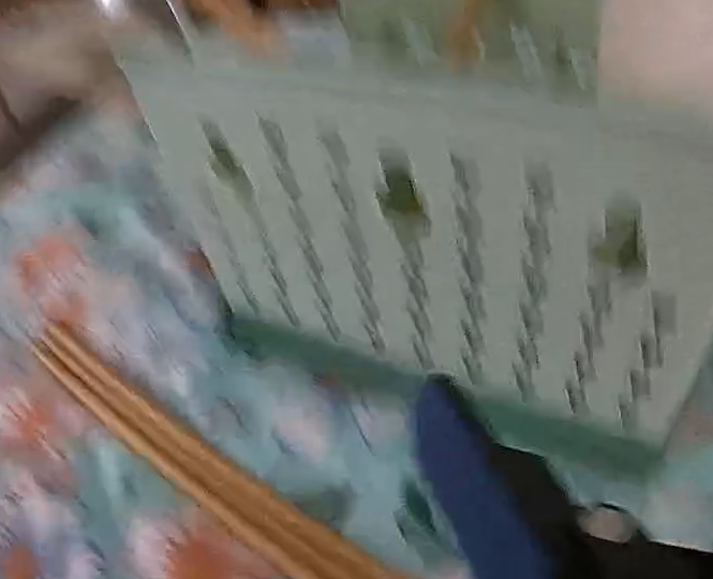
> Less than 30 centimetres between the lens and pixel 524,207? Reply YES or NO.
YES
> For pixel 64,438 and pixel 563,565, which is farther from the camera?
pixel 64,438
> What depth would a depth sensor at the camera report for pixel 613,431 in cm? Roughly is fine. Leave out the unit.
21
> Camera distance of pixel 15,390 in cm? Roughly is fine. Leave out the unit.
25
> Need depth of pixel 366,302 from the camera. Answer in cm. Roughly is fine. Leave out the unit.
23
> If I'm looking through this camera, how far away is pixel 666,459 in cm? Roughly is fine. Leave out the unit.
21
